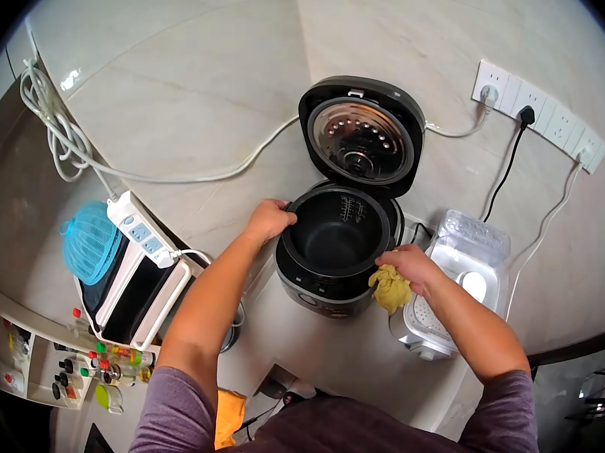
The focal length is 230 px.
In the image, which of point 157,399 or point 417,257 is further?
point 417,257

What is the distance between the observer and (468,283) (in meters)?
0.377

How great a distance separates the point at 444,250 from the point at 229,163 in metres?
0.619

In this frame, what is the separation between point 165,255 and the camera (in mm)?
384

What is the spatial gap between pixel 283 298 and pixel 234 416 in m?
0.411

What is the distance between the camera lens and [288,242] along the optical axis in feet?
1.673

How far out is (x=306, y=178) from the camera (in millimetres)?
679

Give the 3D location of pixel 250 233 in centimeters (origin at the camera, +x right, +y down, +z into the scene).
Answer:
(-9.5, 1.3, 41.5)

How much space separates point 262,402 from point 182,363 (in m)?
1.205

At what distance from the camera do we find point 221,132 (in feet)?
1.188

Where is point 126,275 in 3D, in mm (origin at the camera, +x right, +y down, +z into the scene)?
(-388, 103, 395)

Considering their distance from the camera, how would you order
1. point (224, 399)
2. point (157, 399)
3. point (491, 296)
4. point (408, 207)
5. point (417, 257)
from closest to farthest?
point (157, 399) < point (417, 257) < point (491, 296) < point (224, 399) < point (408, 207)

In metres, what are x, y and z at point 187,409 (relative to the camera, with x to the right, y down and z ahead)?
(-0.131, 0.203, 0.176)

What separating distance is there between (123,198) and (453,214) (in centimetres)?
68.9

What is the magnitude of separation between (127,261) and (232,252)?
279mm

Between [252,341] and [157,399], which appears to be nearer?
[157,399]

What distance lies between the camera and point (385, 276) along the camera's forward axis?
41.1 cm

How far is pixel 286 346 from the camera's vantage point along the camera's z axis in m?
0.606

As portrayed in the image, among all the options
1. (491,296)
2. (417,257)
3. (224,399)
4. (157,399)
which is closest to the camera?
(157,399)

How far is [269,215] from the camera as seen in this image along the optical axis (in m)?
0.443

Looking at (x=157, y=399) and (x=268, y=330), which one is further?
(x=268, y=330)

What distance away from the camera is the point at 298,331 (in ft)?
2.053

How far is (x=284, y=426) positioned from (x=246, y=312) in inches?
16.55
